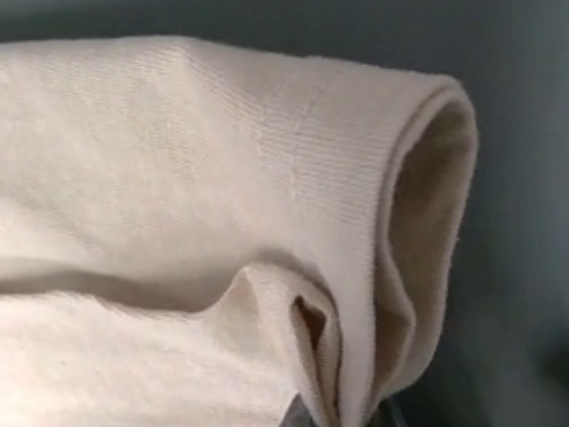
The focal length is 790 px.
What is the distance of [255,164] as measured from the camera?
128 mm

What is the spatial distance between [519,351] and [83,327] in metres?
0.09

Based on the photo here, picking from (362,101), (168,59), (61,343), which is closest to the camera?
(362,101)

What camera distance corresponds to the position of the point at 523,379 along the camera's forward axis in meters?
0.16

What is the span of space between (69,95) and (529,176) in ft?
0.27

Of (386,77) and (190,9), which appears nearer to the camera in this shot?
(386,77)

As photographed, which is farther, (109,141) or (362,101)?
(109,141)

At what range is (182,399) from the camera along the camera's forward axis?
15.4cm

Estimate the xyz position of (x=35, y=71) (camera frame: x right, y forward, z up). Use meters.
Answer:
(-0.043, 0.146, 0.024)

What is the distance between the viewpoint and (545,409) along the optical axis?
158mm

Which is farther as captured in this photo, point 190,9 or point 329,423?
point 190,9

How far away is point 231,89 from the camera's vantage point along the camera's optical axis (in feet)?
0.42

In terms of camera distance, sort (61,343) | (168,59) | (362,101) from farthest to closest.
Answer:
(61,343)
(168,59)
(362,101)

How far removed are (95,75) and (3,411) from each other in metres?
0.07

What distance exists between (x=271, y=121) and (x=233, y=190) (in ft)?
0.07

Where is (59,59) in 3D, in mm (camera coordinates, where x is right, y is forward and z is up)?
(-38, 145, 26)

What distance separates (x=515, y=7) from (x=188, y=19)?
0.06 m

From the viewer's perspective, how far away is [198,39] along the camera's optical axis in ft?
0.46

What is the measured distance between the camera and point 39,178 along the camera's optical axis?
15.2cm

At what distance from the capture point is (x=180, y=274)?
15.0 cm

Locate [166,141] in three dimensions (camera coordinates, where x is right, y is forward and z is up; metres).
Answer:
(-0.020, 0.143, 0.012)

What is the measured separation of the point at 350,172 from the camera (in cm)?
11.3
